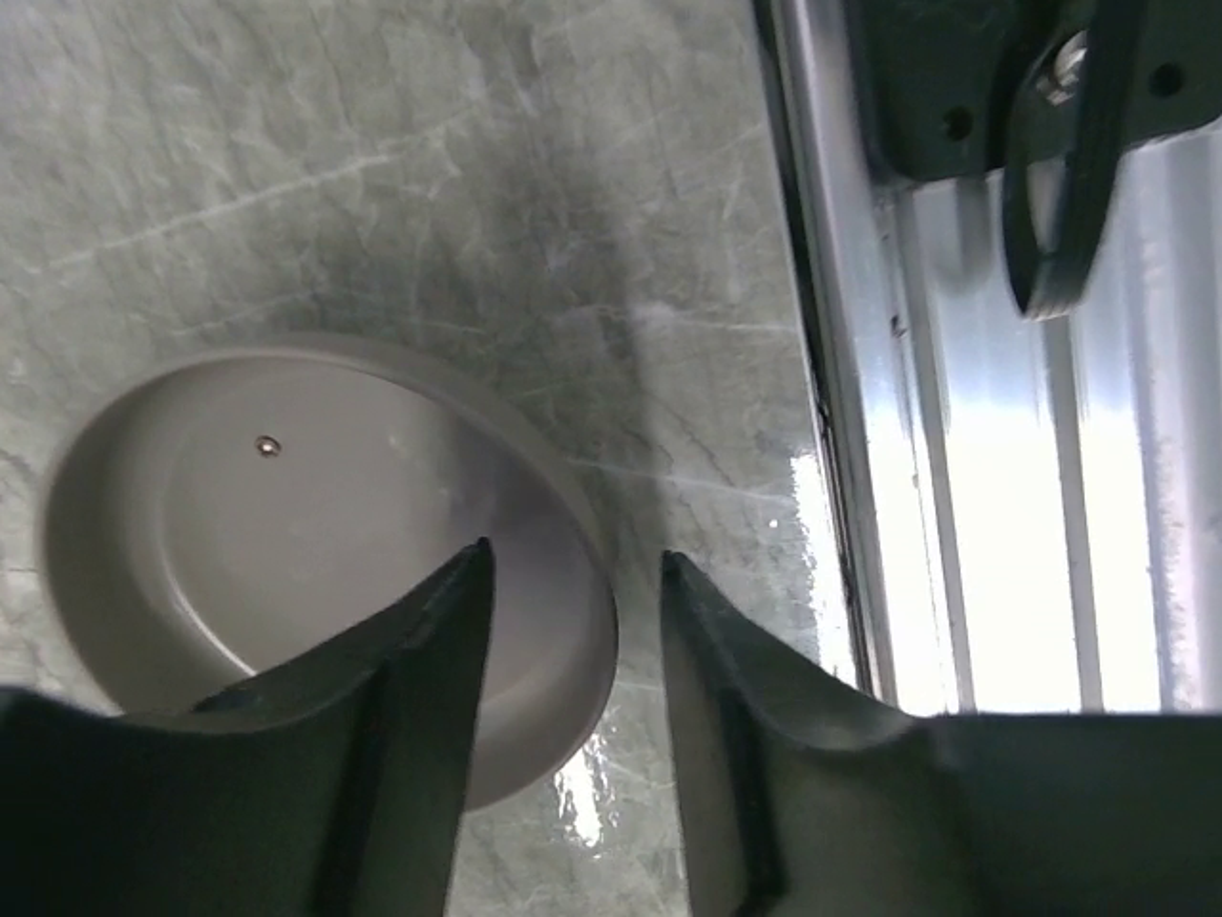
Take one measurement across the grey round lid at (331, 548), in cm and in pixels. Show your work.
True size ≈ 11.3 cm
Endpoints: (51, 470), (615, 629)
Size in pixels = √((615 − 51)² + (629 − 470)²) = 586 px
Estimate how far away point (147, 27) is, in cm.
15.8
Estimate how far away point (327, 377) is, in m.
0.149
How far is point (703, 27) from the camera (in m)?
0.153
